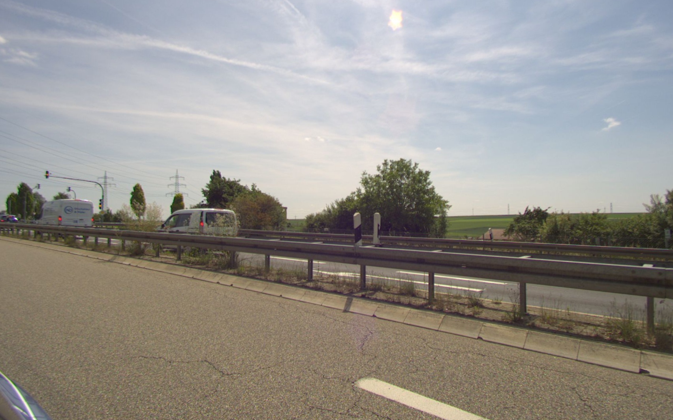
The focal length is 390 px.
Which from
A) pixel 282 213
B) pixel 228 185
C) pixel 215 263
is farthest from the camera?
pixel 228 185

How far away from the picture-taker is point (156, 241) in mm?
11283

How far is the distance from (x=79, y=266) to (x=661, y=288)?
1261 centimetres

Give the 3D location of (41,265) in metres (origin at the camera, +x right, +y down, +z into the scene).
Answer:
(-8.51, 1.54, 11.38)

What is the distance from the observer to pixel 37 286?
7960 millimetres

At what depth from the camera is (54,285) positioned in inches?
312

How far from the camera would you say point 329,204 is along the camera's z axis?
5018 cm

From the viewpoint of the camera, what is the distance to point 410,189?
39108 millimetres

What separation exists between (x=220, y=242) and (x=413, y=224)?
102ft

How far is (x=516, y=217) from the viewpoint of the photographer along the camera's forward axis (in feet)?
151

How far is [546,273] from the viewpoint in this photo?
468 cm

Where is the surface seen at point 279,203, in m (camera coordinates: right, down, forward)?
(-5.00, -0.53, 34.62)

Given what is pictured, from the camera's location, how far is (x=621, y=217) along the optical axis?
26913mm

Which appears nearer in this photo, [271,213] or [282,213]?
[271,213]

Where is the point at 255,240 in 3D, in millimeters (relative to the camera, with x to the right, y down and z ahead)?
(-1679, 625, 8208)

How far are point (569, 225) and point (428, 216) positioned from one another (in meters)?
12.4

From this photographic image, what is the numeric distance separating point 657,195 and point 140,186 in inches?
2155

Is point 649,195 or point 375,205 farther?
point 375,205

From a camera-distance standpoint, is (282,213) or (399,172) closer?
(282,213)

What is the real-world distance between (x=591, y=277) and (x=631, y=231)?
85.0 ft

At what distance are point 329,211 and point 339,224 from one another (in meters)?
2.52

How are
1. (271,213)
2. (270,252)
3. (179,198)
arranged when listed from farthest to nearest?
(179,198), (271,213), (270,252)

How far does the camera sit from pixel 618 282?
13.8 ft
